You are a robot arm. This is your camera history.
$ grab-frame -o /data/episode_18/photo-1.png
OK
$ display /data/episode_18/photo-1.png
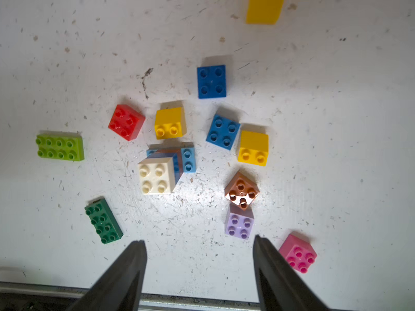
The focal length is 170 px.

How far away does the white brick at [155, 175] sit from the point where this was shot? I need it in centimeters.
In this image, the depth of the white brick at [155, 175] is roughly 16.8 cm.

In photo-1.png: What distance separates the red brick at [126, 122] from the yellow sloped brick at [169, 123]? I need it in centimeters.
The distance of the red brick at [126, 122] from the yellow sloped brick at [169, 123] is about 5.6 cm.

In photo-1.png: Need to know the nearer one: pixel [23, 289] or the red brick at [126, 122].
Of pixel [23, 289] and the red brick at [126, 122], the one in front from the camera's view is the red brick at [126, 122].

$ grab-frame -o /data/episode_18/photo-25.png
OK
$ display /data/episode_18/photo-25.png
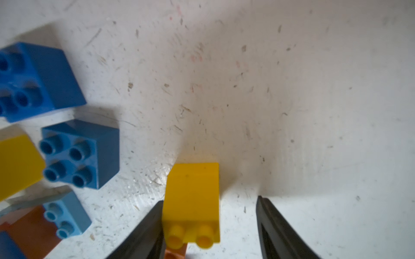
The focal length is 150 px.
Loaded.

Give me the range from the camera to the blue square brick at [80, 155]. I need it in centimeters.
From where the picture was taken, the blue square brick at [80, 155] is about 8.3 cm away.

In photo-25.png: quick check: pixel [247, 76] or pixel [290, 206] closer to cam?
Of pixel [290, 206] and pixel [247, 76], the one nearer the lens is pixel [247, 76].

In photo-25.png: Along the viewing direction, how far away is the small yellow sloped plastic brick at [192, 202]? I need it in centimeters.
The range from the camera to the small yellow sloped plastic brick at [192, 202] is 7.5 cm.

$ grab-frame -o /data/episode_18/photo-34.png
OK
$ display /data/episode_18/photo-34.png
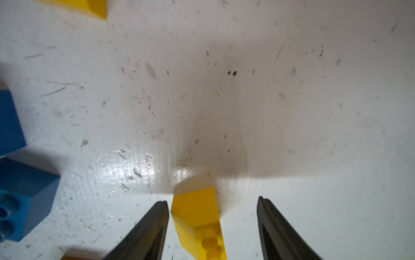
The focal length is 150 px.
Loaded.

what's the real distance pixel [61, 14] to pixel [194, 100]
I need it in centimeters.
Going straight from pixel [61, 14] to pixel [194, 100] covers 7.8 cm.

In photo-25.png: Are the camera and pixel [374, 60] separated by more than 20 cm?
no

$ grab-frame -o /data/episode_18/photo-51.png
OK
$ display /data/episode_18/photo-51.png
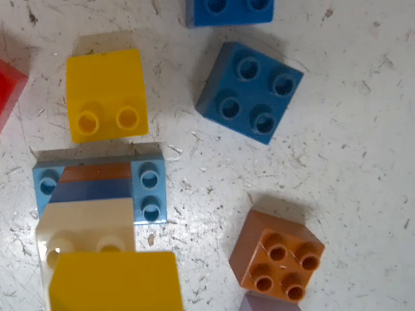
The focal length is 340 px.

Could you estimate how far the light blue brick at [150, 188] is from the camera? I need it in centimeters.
The light blue brick at [150, 188] is at a depth of 16.3 cm.

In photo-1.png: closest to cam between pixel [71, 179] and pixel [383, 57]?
Of pixel [71, 179] and pixel [383, 57], the camera is closer to pixel [383, 57].

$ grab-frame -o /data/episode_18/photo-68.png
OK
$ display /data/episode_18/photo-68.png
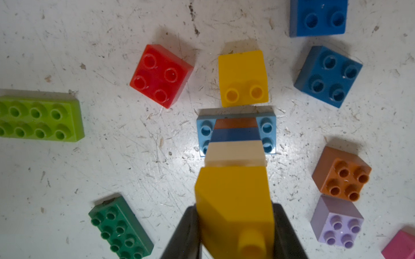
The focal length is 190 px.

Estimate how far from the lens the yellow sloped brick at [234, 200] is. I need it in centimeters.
The depth at the yellow sloped brick at [234, 200] is 7.6 cm.

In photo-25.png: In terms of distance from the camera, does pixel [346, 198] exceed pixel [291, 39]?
yes

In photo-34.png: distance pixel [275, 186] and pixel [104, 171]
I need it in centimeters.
The distance separating pixel [275, 186] and pixel [104, 171] is roughly 13.1 cm.

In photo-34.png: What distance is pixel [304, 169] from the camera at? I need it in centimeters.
From the lens, pixel [304, 169] is about 12.3 cm away.

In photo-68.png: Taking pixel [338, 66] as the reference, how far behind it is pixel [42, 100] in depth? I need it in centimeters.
Seen from the camera, pixel [42, 100] lies further off than pixel [338, 66] by about 5.1 cm.

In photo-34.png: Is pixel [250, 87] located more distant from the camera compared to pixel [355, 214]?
no

